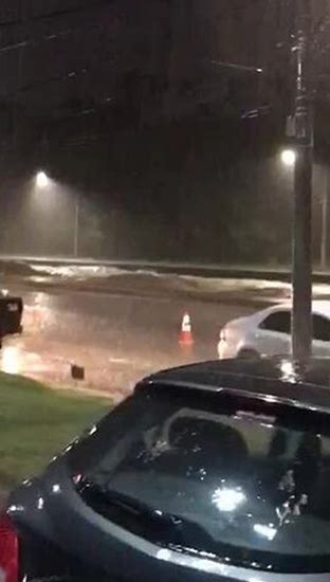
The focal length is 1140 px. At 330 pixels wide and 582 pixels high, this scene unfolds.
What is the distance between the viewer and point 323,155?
54.0 metres

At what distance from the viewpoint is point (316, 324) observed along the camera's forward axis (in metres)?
16.8

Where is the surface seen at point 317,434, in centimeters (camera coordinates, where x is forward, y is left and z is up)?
(308, -41, -38)

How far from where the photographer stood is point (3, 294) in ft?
66.1

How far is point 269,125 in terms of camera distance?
57.0 metres

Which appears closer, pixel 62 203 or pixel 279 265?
pixel 279 265

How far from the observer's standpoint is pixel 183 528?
3059 mm

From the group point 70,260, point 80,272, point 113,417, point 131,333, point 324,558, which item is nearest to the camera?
point 324,558

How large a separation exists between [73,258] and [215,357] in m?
45.4

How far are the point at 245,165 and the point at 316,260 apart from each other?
7748 millimetres

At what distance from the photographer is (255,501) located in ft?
10.3

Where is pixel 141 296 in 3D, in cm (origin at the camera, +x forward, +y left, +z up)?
(3689, 77, -19)

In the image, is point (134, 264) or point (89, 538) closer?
point (89, 538)

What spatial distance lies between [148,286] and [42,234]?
27.2m

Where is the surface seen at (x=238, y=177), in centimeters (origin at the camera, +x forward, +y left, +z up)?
(5783, -374, 578)

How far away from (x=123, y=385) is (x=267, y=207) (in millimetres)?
40922

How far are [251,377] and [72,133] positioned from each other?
215 ft

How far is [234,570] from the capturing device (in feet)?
9.24

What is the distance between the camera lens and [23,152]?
70.0 m

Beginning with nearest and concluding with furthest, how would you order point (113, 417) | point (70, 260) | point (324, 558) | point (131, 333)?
point (324, 558) → point (113, 417) → point (131, 333) → point (70, 260)

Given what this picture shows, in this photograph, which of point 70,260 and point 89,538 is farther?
point 70,260

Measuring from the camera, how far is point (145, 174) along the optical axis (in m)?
62.0

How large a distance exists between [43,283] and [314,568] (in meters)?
41.3
